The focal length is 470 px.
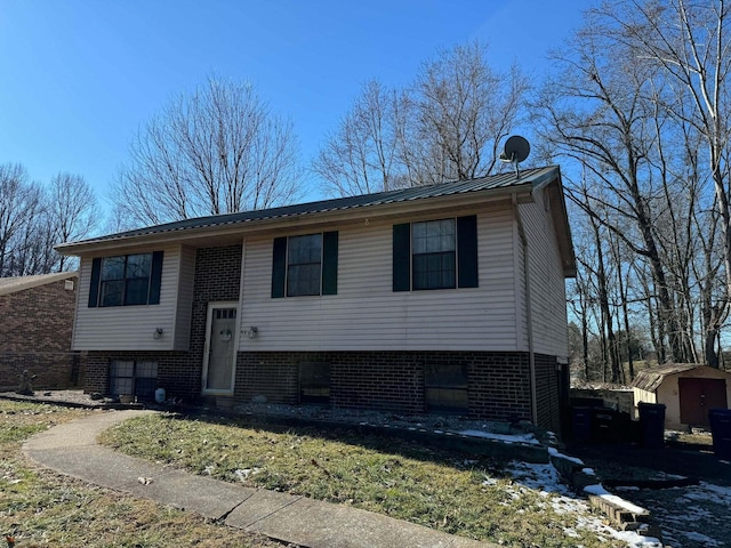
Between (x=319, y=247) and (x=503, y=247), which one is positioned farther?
(x=319, y=247)

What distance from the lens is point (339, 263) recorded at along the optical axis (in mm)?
9688

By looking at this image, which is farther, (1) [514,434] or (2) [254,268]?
(2) [254,268]

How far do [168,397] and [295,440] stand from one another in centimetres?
546

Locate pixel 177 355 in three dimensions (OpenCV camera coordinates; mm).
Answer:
(-4633, 2014, 11648)

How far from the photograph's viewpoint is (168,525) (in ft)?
13.3

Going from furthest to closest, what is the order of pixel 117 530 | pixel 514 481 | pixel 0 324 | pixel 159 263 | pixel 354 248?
1. pixel 0 324
2. pixel 159 263
3. pixel 354 248
4. pixel 514 481
5. pixel 117 530

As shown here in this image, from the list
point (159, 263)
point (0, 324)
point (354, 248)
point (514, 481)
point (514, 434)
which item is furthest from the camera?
point (0, 324)

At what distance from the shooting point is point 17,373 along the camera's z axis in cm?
1684

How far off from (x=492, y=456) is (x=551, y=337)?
528 cm

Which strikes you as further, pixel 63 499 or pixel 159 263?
pixel 159 263

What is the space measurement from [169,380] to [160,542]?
8541 mm

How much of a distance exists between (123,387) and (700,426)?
1659 cm

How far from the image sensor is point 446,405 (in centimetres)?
874

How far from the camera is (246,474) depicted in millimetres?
5504

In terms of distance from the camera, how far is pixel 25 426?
834cm

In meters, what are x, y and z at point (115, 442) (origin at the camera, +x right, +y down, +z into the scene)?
(-3.68, 2.48, 6.96)

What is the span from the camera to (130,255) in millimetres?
12305

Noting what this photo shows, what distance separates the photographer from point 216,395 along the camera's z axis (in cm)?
1109

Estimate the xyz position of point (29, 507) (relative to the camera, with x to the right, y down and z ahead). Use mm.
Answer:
(-3060, 2125, 4297)

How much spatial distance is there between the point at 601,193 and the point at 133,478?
85.8 ft

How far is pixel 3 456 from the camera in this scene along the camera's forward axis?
20.4ft

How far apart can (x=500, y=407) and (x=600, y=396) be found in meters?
12.2
